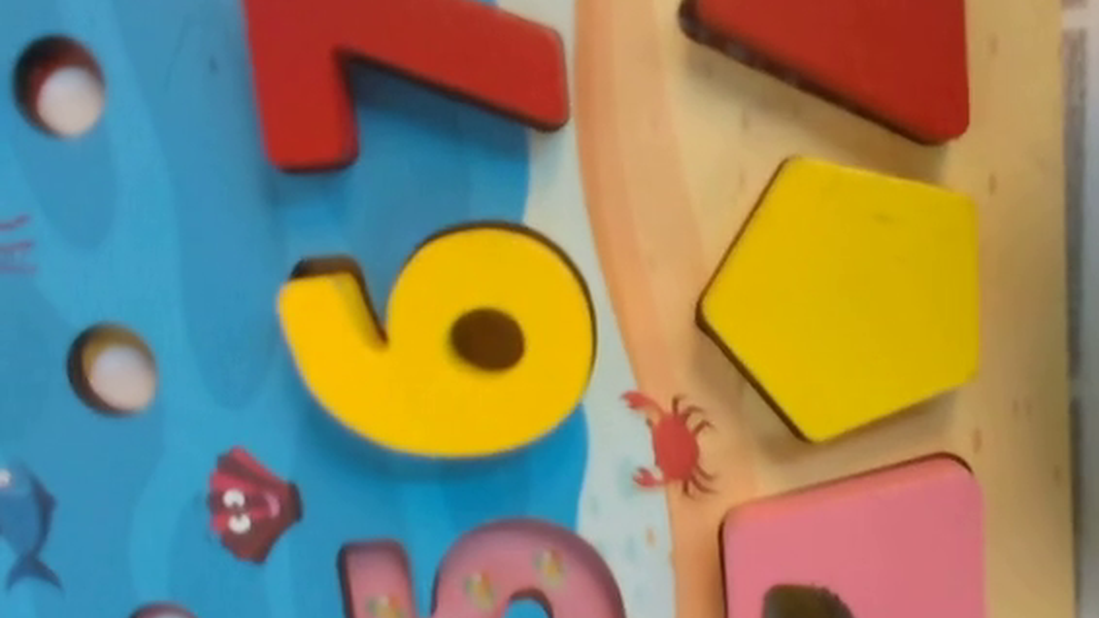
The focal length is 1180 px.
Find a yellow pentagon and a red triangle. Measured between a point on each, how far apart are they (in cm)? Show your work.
Yellow pentagon: pixel (847, 296), depth ~ 14.7 cm
Red triangle: pixel (847, 28), depth ~ 14.1 cm
Difference in the image plane ~ 3.1 cm
Depth difference = 14.7 - 14.1 = 0.6 cm
Total distance = sqrt(difference in the image plane**2 + depth difference**2) = sqrt(3.1**2 + 0.6**2) = 3.2 cm
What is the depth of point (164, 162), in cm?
15.3
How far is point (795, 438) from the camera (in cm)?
15.8
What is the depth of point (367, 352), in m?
0.149
